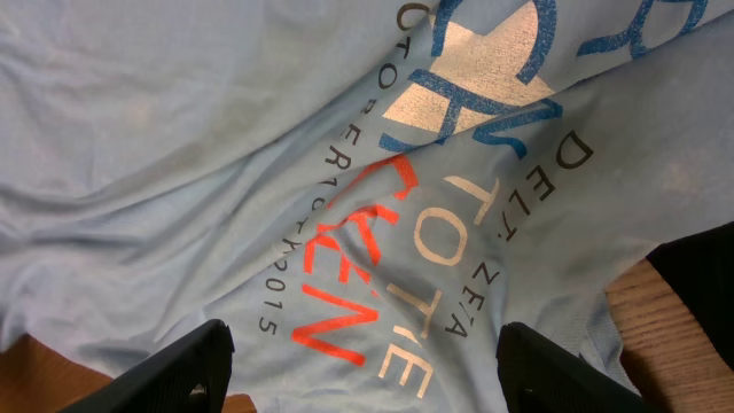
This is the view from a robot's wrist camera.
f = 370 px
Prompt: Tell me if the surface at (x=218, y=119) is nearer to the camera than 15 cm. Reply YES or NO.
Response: NO

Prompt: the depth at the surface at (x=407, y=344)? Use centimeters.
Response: 24.5 cm.

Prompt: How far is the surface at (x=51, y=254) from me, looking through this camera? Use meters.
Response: It's about 0.349 m away.

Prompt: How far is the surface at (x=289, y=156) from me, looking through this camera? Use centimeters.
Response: Somewhere near 23.5 cm.

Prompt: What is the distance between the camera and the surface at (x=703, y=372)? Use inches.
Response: I'd estimate 7.5 in.

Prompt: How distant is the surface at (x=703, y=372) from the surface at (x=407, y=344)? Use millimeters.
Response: 156 mm

